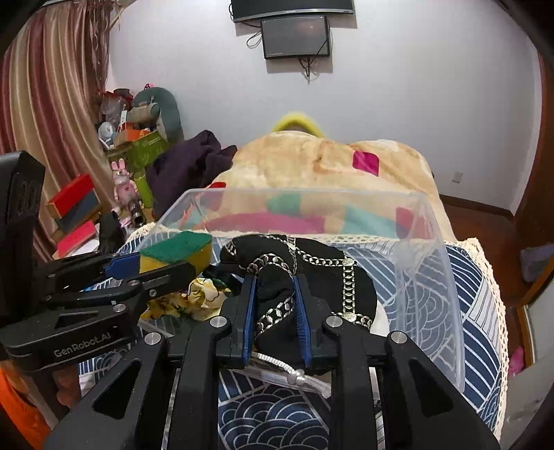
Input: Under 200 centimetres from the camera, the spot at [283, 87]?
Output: Yep
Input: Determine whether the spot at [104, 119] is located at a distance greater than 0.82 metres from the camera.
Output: Yep
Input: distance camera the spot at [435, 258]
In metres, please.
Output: 0.118 metres
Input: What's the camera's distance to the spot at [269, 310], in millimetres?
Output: 104 millimetres
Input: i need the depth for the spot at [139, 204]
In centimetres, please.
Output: 89.1 centimetres
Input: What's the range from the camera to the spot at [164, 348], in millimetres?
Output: 63 millimetres
